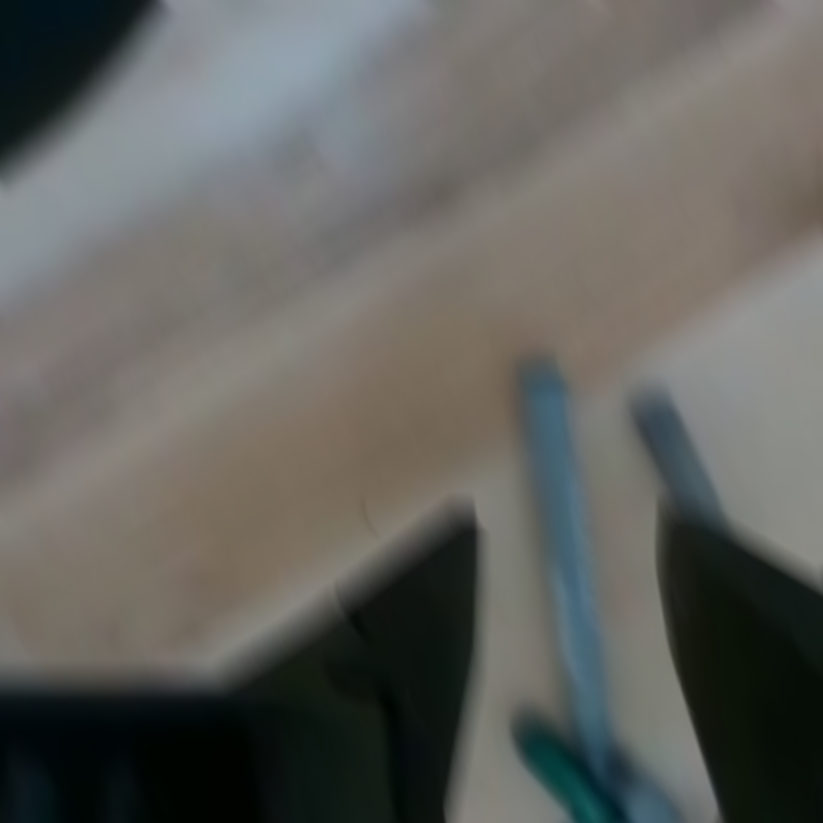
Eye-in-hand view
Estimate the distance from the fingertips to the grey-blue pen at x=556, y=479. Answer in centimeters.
Around 3.9 centimeters, I'd say.
